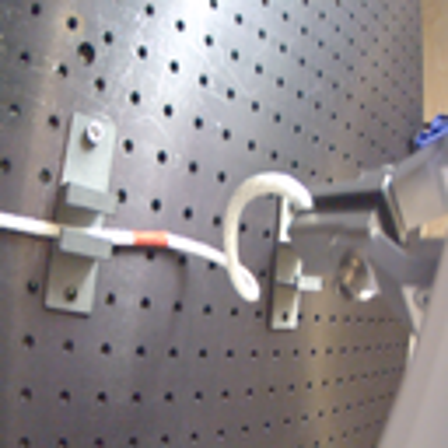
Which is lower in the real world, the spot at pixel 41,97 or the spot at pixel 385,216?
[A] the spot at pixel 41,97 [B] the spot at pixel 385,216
[A]
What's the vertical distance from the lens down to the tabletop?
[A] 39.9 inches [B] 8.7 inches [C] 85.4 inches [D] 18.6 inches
[B]
